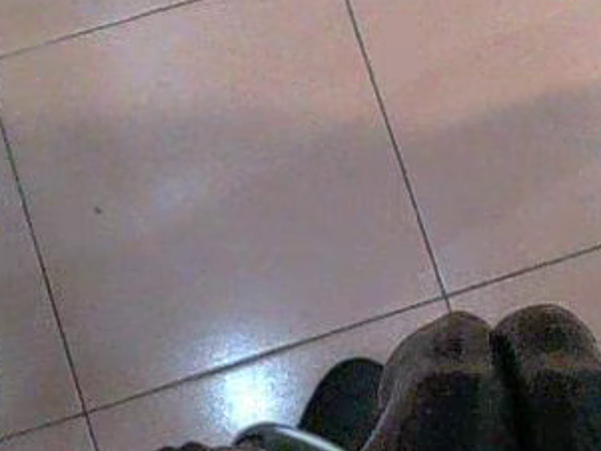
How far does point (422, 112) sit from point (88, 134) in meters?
0.27

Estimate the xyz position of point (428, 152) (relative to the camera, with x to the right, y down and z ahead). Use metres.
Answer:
(0.106, -0.060, 0.660)

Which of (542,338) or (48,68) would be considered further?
(48,68)

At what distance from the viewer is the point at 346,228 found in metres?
0.66

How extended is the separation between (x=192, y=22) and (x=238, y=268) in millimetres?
207

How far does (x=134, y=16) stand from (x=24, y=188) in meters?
0.17

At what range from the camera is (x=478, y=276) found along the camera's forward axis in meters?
0.64

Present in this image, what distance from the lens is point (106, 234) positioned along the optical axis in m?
0.67

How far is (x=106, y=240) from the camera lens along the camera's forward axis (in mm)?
673

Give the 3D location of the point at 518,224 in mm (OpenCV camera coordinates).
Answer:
(179, -1, 645)

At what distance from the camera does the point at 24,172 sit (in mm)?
687

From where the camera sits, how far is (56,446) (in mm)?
649

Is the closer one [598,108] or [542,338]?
[542,338]

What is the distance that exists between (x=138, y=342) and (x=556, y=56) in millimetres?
417

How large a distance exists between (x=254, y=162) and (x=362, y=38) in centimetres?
13.7

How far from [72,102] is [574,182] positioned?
416 millimetres

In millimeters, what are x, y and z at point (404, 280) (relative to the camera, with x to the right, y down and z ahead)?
(85, 45, 647)

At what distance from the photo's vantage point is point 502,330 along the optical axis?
0.295 ft

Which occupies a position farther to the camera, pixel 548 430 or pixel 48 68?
pixel 48 68

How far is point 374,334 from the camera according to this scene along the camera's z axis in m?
0.64

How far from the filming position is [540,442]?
0.214 feet
